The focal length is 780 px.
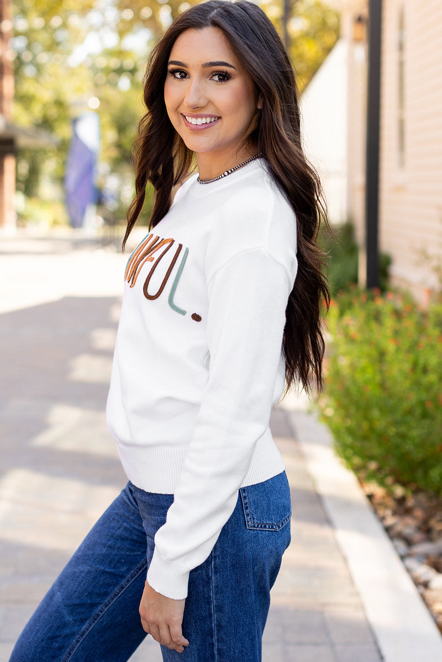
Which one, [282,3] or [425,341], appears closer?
[425,341]

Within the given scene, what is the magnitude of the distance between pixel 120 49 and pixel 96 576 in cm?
1718

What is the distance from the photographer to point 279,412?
6.43 m

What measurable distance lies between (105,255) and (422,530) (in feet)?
53.0

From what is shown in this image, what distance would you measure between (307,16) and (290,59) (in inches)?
774

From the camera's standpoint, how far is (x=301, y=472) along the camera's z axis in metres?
4.88

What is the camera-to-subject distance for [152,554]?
1.66 metres

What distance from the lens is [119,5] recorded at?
54.1ft

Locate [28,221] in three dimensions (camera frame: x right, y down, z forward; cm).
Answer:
(-799, -456, 3253)

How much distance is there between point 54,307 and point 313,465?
7323mm

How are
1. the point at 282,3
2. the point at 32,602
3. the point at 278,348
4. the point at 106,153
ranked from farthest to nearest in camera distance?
the point at 106,153 > the point at 282,3 > the point at 32,602 > the point at 278,348

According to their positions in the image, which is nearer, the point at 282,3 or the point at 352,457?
the point at 352,457

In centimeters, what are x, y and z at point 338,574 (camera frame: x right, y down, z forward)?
(53, 110, 353)

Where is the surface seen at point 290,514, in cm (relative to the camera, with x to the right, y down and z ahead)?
(15, 39, 168)

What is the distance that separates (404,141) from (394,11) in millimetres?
1641

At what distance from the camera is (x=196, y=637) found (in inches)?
61.6

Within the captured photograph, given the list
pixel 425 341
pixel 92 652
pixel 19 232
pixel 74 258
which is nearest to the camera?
pixel 92 652

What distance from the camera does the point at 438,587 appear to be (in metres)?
3.54

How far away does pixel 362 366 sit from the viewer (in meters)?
4.44

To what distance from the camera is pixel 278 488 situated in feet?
5.44

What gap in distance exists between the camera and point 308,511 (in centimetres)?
426

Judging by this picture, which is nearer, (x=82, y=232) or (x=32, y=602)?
(x=32, y=602)

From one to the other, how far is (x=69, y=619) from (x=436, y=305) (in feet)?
11.3
